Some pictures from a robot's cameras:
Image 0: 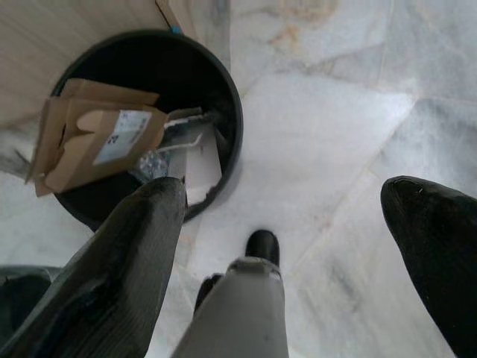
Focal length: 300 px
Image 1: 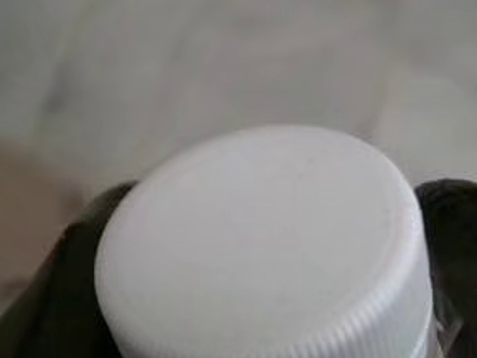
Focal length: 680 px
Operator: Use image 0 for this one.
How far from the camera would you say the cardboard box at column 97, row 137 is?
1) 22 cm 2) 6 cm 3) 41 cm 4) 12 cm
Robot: 3
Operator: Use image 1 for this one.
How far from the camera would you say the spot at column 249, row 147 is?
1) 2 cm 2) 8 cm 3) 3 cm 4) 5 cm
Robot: 2
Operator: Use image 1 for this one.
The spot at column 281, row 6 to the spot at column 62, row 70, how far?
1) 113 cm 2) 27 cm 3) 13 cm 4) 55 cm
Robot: 2
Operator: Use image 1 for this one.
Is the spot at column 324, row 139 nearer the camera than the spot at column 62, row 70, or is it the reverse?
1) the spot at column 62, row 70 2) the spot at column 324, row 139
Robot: 2
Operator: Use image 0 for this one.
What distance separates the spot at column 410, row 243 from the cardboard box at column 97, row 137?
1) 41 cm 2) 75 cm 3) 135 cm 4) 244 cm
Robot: 1
